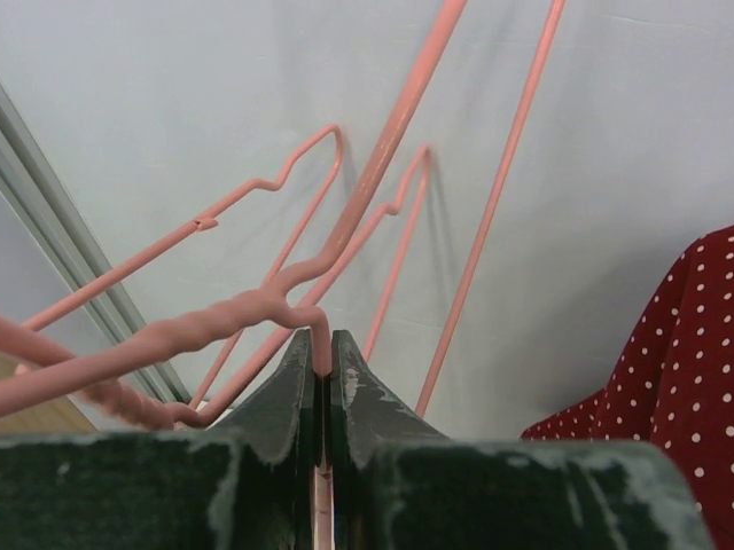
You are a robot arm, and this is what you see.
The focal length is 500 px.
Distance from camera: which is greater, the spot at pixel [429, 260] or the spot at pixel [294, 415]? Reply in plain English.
The spot at pixel [429, 260] is the more distant one.
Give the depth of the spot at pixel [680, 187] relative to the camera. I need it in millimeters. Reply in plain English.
I'd say 258 millimetres.
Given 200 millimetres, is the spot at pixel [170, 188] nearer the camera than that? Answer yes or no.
No.
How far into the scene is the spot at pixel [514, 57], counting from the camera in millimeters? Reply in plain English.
238 millimetres or so.
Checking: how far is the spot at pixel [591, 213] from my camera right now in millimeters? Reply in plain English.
Somewhere near 283 millimetres.
